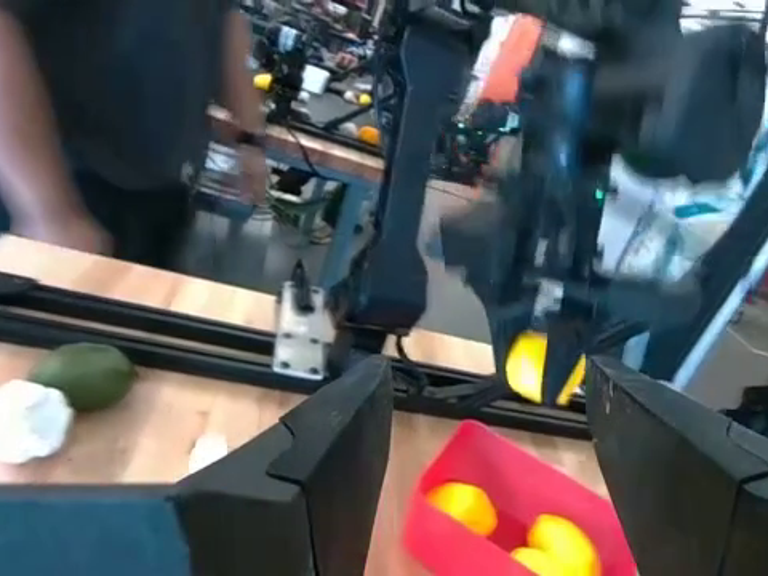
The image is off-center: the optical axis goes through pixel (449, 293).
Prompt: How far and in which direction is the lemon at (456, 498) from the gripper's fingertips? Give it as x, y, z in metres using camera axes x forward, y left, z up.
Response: 0.327, 0.003, -0.155

